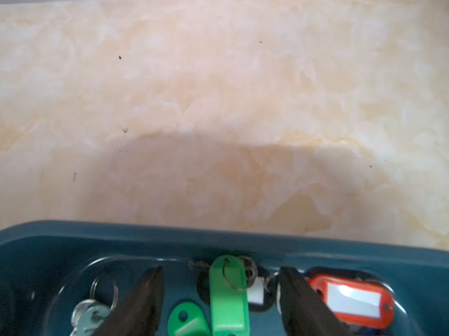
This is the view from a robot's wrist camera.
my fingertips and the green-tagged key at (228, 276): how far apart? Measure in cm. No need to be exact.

about 4 centimetres

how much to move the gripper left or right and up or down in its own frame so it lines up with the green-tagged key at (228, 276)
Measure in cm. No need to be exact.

1 centimetre to the right and 3 centimetres down

